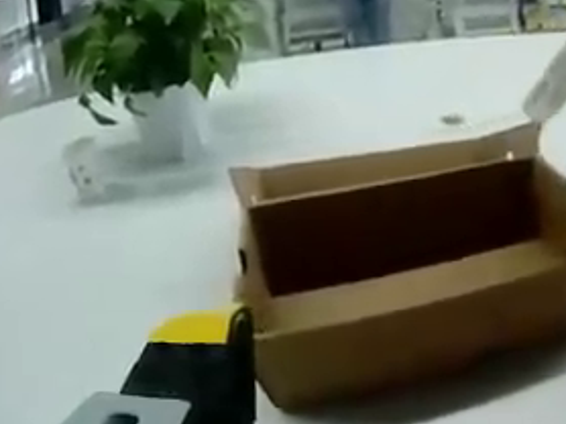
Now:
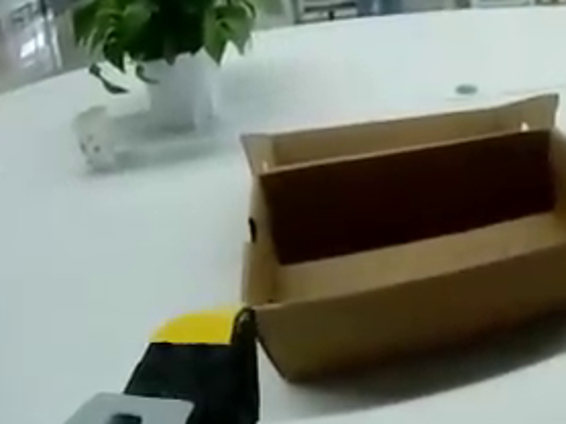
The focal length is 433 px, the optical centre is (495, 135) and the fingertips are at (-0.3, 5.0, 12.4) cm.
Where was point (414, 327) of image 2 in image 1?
[405, 355]
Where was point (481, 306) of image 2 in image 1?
[471, 333]
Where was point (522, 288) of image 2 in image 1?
[510, 314]
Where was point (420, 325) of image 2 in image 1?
[411, 352]
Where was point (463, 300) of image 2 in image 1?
[452, 328]
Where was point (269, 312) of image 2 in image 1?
[261, 342]
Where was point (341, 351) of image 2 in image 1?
[332, 379]
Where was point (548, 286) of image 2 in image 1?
[538, 311]
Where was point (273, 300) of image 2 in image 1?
[264, 330]
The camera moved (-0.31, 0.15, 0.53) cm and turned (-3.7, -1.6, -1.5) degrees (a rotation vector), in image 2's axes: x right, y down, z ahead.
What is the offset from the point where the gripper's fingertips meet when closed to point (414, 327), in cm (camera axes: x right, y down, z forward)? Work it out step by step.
In image 1: (405, 355)
Lens distortion: too large to triangulate
Estimated depth ~ 27.1 cm
Right of the camera ~ -5.6 cm
Down from the camera ~ 13.1 cm
From the fingertips = (right, down, depth) - fingertips = (-5.6, 13.1, 27.1) - (-0.3, 5.0, 12.4) = (-5.3, 8.1, 14.7) cm
Between the fingers? no
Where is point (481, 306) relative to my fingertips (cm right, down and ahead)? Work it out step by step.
In image 1: (471, 333)
Lens distortion: too large to triangulate
Estimated depth ~ 28.7 cm
Right of the camera ~ -1.0 cm
Down from the camera ~ 12.0 cm
From the fingertips = (right, down, depth) - fingertips = (-1.0, 12.0, 28.7) - (-0.3, 5.0, 12.4) = (-0.7, 7.0, 16.3) cm
Between the fingers? no
